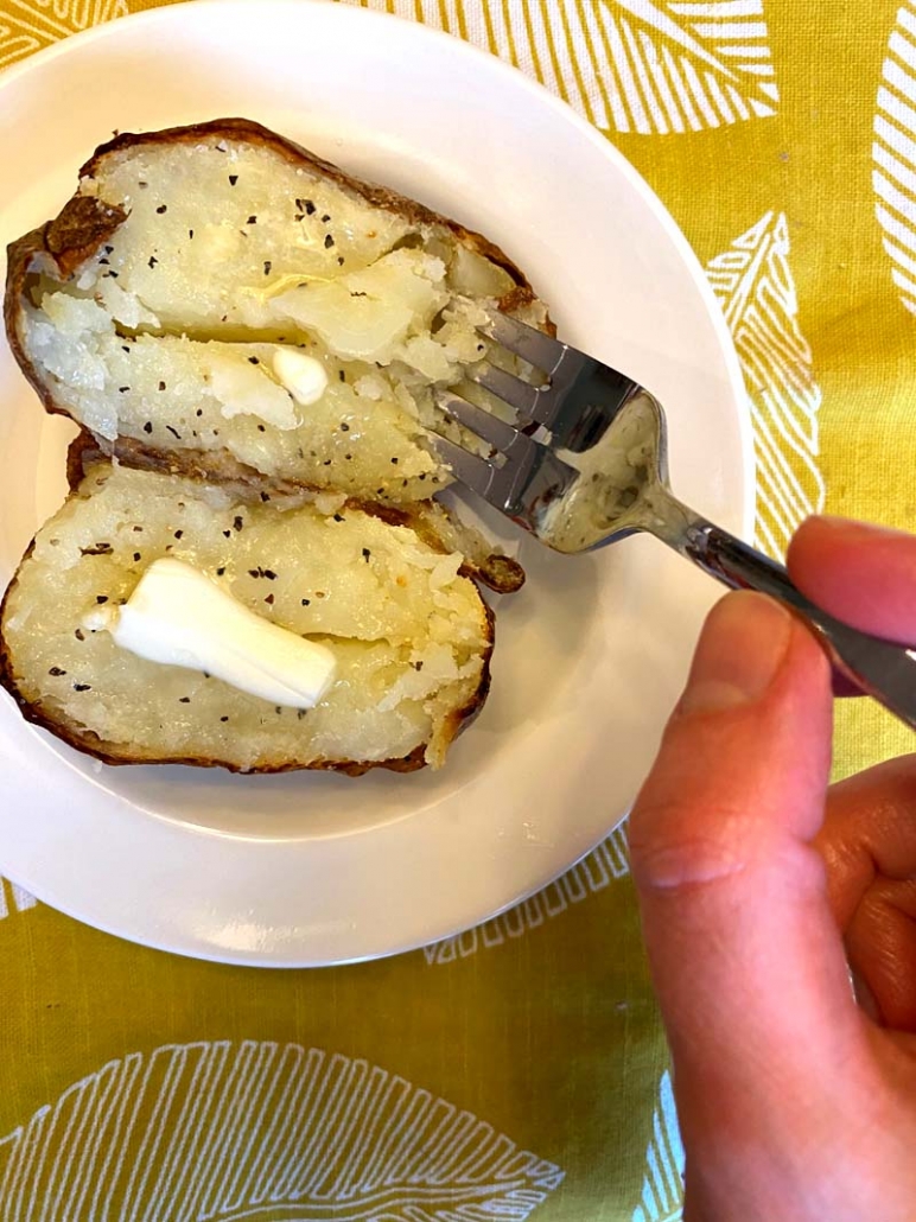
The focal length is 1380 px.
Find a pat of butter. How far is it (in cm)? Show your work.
Position in the image: (215, 637)
Opposite edges: (100, 608), (330, 683)
Apparent size = √((330 - 100)² + (683 - 608)²) = 242 px
Actual size ≈ 4.6 cm
Depth = focal length × actual size / apparent size = 1380 × 4.6 / 242 = 26.2 cm
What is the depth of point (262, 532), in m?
0.28
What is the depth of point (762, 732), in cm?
20.7
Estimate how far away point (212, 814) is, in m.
0.28
